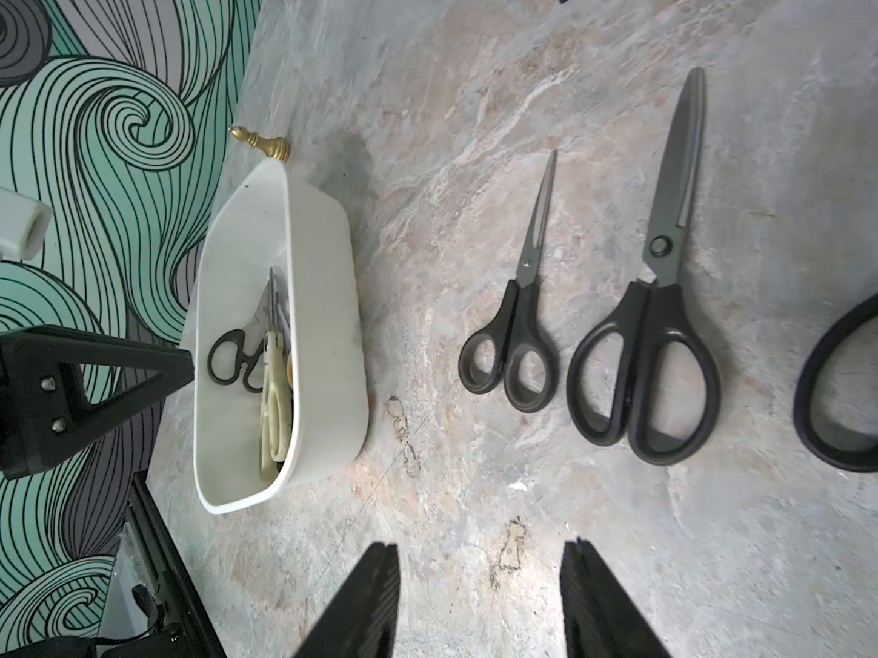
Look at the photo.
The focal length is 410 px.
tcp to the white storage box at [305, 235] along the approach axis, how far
about 22.8 centimetres
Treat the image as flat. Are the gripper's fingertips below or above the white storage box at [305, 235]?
below
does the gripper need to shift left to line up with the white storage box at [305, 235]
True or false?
true
